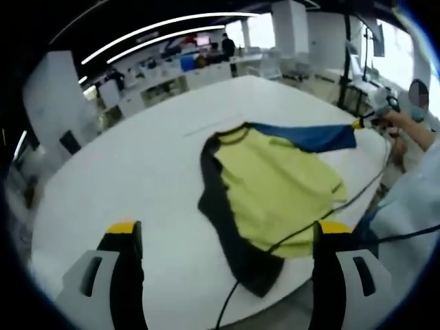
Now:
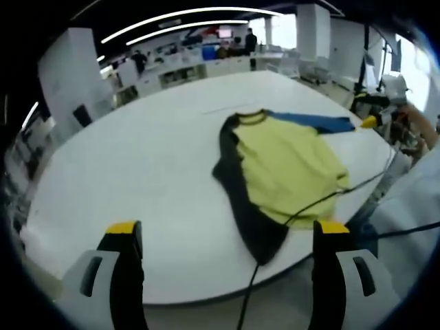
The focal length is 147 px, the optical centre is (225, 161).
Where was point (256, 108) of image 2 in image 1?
[238, 122]
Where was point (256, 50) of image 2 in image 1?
[235, 54]
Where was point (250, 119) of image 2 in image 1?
[231, 138]
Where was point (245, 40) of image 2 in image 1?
[221, 46]
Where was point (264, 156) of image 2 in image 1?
[251, 181]
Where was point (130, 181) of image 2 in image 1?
[119, 220]
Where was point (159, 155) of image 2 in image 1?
[143, 189]
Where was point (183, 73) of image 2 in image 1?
[165, 87]
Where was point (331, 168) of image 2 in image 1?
[324, 183]
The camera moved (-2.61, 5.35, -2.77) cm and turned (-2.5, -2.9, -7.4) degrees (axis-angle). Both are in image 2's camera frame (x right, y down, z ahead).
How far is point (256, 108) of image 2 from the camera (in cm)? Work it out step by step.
In image 1: (238, 122)
Lens distortion: small
With the camera's turn undone = (238, 122) rotated by (2.5, 2.9, 7.4) degrees = (251, 117)
Parallax in y = 117 - 108 = 9 px, too small to triangulate
Depth by eye ≈ 57.1 cm
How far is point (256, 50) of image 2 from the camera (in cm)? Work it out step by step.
In image 1: (235, 54)
Lens distortion: too large to triangulate
Depth by eye ≈ 335.8 cm
